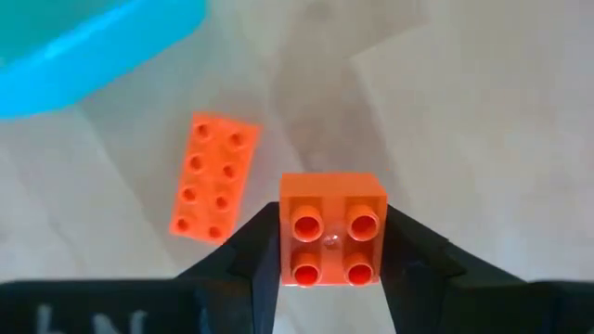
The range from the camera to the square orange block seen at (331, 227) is 4 in.
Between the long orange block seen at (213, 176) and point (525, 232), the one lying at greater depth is point (525, 232).
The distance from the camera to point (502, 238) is 7 in.
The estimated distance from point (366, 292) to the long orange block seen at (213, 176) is 5 in.
